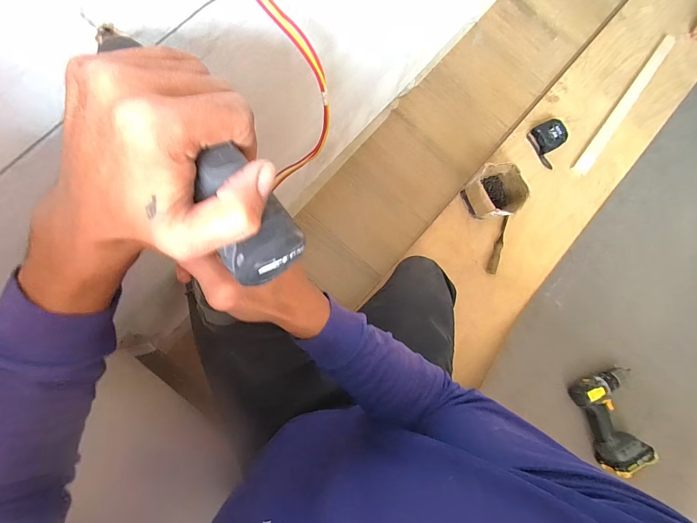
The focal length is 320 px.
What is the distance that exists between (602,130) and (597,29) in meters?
0.38

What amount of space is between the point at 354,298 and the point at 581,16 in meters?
1.17

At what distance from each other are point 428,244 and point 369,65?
45.1cm

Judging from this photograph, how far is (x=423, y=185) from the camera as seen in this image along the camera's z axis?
893 mm

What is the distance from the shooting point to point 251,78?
1.235 feet

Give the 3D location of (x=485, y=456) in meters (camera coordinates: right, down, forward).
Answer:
(0.110, 0.156, 0.258)

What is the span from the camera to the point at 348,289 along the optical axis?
2.802ft

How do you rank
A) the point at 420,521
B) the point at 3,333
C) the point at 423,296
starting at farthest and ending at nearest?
the point at 423,296, the point at 420,521, the point at 3,333

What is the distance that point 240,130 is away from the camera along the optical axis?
0.18 m

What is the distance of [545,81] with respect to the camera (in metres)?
0.97

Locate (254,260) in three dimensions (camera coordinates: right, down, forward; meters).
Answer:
(-0.049, -0.001, 0.170)

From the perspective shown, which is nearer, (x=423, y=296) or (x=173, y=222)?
(x=173, y=222)

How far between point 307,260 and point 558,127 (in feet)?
2.60

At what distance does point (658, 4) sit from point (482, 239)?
102.8cm

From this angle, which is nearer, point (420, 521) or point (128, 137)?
point (128, 137)

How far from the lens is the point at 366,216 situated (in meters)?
0.88

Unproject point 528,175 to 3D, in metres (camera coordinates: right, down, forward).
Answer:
(0.515, -0.246, 0.922)

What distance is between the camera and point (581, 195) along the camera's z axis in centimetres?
93.2

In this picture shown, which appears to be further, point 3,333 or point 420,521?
point 420,521

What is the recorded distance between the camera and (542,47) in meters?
1.01

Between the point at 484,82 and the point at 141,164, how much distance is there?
109.8cm

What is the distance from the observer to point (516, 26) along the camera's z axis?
3.293ft

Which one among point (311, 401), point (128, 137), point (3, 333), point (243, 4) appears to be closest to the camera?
point (128, 137)
